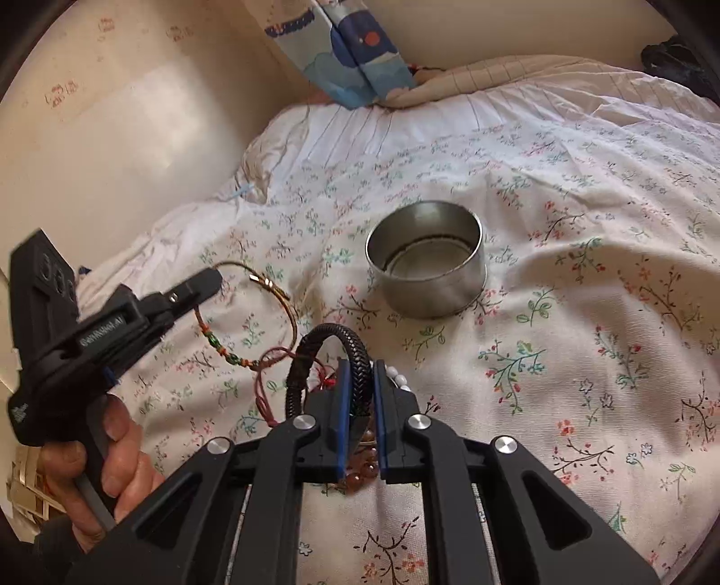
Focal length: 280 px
Give me the depth of point (275,202).
(A) 55.4 cm
(B) 130.7 cm
(C) 85.1 cm
(A) 55.4 cm
What's the spatial distance between point (275,202) and point (368,144)?
(A) 27.3 cm
(B) 7.4 cm
(C) 14.2 cm
(D) 52.7 cm
(A) 27.3 cm
What distance is point (183,353) from the camera at?
(A) 16.5 cm
(B) 30.1 cm
(B) 30.1 cm
If you measured from the camera, would point (362,118) or point (393,420) be closer?
(A) point (393,420)
(B) point (362,118)
(A) point (393,420)
I'd like the distance from the camera to point (368,144).
(A) 117.0 cm
(B) 60.6 cm
(B) 60.6 cm
If I'm looking through this camera, how far away is point (542,357)?
(A) 26.3 cm
(B) 15.0 cm
(B) 15.0 cm
Say the depth of point (423,396).
(A) 33.7 cm
(B) 9.3 cm
(C) 17.7 cm
(C) 17.7 cm
